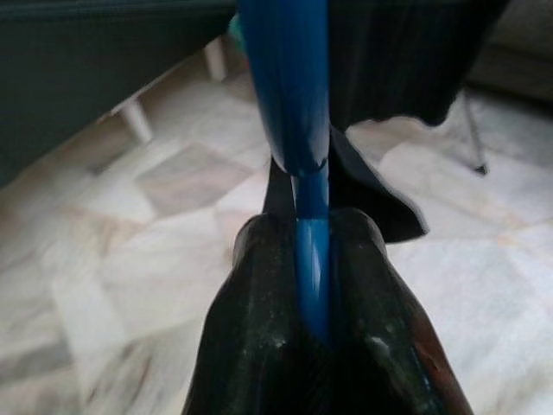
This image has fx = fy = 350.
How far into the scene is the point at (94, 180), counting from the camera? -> Around 40.2 inches
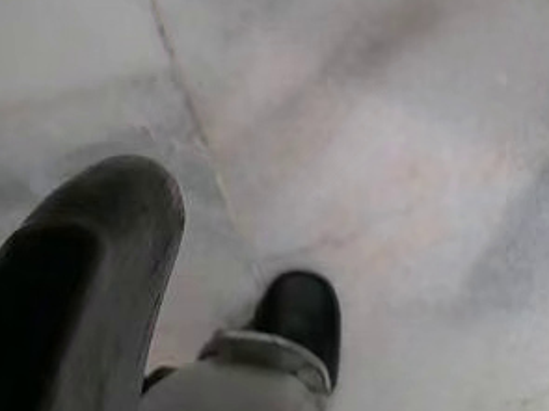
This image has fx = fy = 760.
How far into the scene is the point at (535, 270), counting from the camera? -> Around 24.6 inches
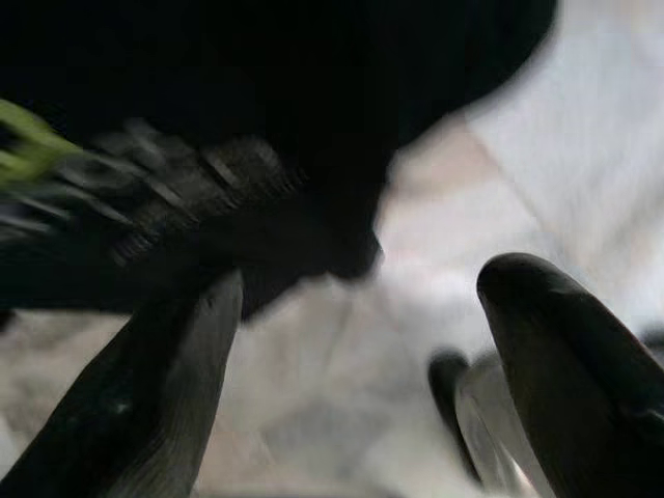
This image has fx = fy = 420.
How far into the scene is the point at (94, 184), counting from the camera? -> Around 7.1 inches
